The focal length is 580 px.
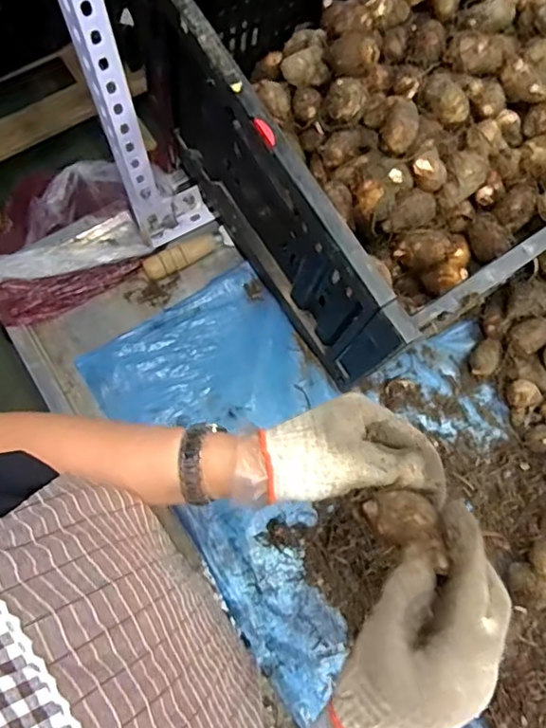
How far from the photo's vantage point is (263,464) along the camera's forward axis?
0.38m

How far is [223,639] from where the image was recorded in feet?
1.28

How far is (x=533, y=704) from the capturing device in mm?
532

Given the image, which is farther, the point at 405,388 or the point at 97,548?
the point at 405,388

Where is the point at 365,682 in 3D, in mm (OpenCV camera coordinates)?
(53, 182, 332)

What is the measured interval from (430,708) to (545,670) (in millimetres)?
296

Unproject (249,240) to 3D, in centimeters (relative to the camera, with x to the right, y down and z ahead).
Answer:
(-2.6, -14.0, 65.6)

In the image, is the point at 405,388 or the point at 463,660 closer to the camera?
the point at 463,660

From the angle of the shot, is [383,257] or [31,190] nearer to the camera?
[383,257]

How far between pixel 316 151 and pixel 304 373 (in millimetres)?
255

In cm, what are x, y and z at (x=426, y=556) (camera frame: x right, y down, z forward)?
(9.1, 11.4, 34.3)

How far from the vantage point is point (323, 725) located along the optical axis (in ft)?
1.13

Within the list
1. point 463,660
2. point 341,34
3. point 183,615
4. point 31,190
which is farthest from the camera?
point 31,190

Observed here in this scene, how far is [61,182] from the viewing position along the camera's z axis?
83.7cm

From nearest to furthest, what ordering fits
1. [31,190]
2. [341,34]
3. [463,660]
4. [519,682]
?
[463,660] < [519,682] < [341,34] < [31,190]

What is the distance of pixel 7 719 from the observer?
223 millimetres

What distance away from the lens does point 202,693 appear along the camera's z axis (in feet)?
1.05

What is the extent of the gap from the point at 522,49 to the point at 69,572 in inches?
27.74

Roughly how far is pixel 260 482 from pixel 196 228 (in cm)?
41.8

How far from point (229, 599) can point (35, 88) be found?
1.82m

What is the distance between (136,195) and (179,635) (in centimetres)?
47.2

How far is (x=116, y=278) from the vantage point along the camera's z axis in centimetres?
67.5

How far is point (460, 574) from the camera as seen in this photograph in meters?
0.32
